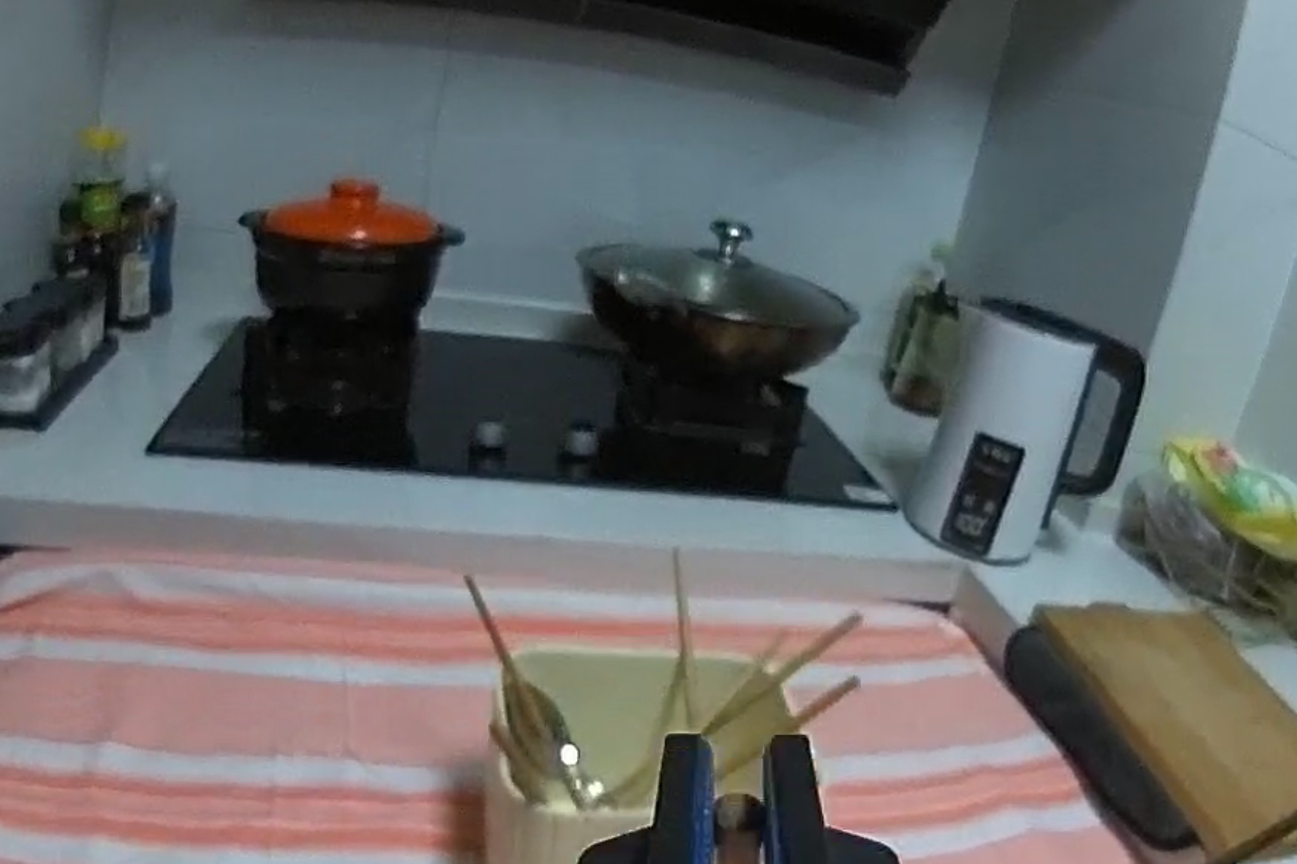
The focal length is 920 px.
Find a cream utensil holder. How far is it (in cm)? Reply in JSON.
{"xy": [558, 826], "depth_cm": 39.7}
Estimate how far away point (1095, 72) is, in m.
1.013
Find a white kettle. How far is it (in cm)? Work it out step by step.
Pixel: (1021, 437)
Endpoints: (989, 561), (1064, 318)
Apparent size = √((1064 - 989)² + (561 - 318)²) = 254 px
True size ≈ 24.7 cm
Distance = focal length · true size / apparent size = 920 · 24.7 / 254 = 89.5 cm
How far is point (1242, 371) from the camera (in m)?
0.986
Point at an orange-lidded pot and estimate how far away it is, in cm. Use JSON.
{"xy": [352, 245], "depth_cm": 81.2}
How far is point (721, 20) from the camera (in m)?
1.018
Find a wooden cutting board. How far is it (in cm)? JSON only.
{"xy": [1198, 722], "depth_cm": 65.7}
